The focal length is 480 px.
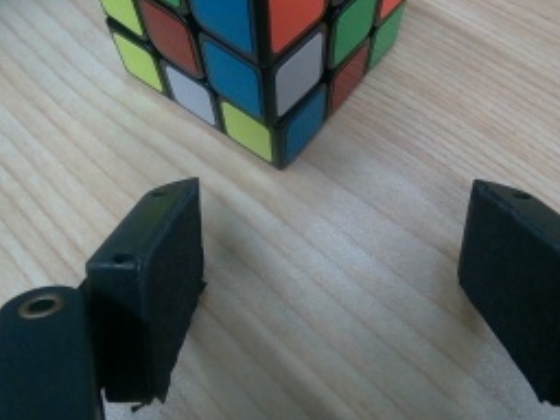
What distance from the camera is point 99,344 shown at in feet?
0.22

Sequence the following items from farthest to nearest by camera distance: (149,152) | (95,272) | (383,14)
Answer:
(149,152), (383,14), (95,272)

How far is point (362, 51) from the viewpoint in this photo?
103mm

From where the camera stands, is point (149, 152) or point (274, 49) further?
point (149, 152)

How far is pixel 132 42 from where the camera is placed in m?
0.12

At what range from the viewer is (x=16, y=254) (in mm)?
111

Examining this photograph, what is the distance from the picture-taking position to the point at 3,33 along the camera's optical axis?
143mm

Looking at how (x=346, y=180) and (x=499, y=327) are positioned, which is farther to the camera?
(x=346, y=180)

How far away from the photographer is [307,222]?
0.372ft

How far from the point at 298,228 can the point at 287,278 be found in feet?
0.04

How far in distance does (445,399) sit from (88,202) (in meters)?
0.09

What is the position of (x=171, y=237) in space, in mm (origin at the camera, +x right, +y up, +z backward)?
(-17, -4, -75)

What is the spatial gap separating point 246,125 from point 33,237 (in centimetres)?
5.7

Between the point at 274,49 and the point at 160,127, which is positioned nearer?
the point at 274,49

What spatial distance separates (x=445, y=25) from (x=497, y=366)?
0.10 m

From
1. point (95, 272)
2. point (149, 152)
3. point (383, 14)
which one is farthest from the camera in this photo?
point (149, 152)

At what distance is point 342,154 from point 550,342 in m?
0.07

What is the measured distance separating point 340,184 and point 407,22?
61 mm

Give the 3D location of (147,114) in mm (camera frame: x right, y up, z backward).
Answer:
(-36, 26, -128)

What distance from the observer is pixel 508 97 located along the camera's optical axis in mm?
129

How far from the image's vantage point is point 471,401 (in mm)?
95

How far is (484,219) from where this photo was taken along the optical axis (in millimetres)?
83

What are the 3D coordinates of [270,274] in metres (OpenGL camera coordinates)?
(-0.002, -0.014, -0.108)
